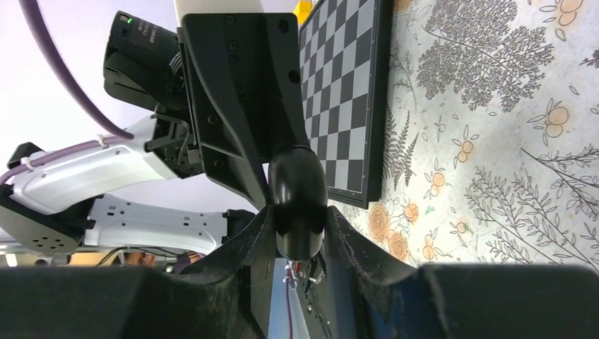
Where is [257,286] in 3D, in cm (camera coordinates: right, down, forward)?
(-1.2, 3.0, 8.0)

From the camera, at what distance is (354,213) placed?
38.2 centimetres

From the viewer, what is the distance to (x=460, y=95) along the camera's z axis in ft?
0.751

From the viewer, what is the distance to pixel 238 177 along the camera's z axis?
0.629ft

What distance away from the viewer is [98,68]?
0.628m

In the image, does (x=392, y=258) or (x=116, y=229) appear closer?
(x=392, y=258)

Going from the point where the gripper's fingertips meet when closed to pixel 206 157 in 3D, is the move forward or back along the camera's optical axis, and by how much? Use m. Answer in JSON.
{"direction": "forward", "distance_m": 0.057}

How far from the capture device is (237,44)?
0.188 meters

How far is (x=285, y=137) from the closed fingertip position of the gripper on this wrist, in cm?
5.4

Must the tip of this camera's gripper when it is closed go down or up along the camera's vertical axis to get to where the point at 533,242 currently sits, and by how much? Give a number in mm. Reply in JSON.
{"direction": "down", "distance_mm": 21}

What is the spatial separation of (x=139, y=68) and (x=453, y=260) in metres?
0.282

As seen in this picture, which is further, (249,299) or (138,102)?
(138,102)

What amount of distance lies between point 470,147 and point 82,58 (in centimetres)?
72.4

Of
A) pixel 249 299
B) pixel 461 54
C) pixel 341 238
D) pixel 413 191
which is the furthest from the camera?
pixel 413 191

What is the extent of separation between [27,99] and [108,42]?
600 millimetres

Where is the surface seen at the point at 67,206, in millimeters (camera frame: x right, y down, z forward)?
(-281, 40, 362)

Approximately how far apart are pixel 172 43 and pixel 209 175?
123 millimetres

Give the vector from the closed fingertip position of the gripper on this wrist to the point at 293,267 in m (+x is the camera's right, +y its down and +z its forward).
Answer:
(-0.017, 0.168, 0.452)

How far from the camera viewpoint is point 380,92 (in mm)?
319

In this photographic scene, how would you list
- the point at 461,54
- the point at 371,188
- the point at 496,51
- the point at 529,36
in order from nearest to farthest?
the point at 529,36
the point at 496,51
the point at 461,54
the point at 371,188

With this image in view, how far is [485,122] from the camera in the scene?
20.7 centimetres

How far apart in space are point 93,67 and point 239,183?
62.8 cm

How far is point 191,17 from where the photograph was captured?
170 mm

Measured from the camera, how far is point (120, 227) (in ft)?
1.395

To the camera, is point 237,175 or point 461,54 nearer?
point 237,175

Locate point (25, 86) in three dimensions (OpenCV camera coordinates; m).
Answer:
(-0.572, -0.179, 0.624)

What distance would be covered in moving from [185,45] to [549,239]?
232mm
